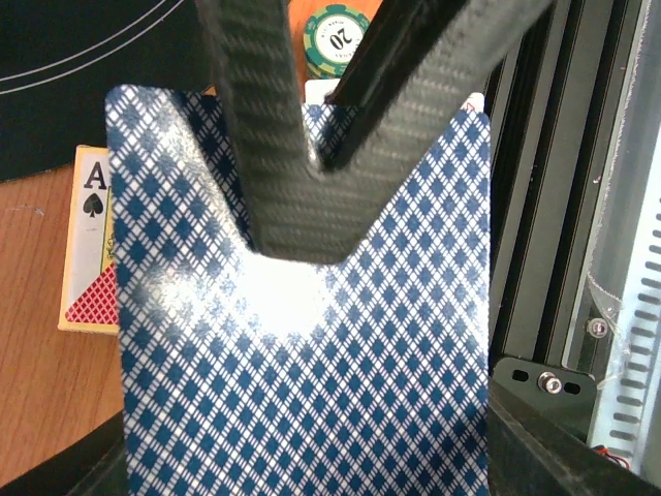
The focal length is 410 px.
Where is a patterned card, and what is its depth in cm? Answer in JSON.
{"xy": [279, 377], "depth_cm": 6.2}
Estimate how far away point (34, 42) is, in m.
0.214
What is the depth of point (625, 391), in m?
0.256
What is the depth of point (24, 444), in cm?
20.8
